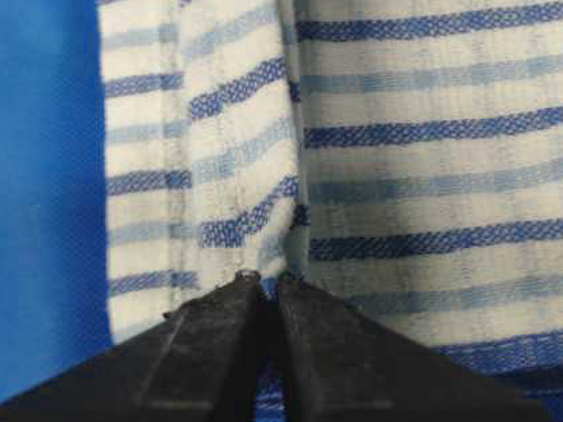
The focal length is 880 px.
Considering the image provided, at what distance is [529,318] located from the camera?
0.183 m

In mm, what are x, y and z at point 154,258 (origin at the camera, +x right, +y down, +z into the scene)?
(-26, 10, 182)

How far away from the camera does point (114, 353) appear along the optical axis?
4.17 inches

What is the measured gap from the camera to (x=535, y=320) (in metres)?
0.182

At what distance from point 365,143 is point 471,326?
4.6cm

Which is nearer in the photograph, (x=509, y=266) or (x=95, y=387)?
(x=95, y=387)

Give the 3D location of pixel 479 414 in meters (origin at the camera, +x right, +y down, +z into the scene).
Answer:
(0.019, 0.020, 0.084)

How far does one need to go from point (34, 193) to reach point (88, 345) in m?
0.041

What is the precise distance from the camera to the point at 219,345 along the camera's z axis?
110 millimetres

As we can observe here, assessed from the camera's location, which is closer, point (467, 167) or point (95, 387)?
point (95, 387)

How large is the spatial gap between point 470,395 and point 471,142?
113 millimetres

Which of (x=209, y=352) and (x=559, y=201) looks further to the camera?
(x=559, y=201)

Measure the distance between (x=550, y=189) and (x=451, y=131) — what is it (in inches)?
0.97

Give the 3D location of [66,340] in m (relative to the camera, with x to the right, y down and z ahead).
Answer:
(-0.051, 0.031, 0.206)

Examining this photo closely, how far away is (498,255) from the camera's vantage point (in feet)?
0.612

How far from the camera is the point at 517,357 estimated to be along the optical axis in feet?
0.597

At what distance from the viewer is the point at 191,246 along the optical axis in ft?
0.591

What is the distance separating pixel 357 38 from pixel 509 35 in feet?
0.113

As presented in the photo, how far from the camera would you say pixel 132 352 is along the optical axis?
0.349ft

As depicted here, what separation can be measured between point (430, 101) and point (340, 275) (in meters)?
0.045

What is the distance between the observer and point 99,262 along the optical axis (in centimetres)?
20.8
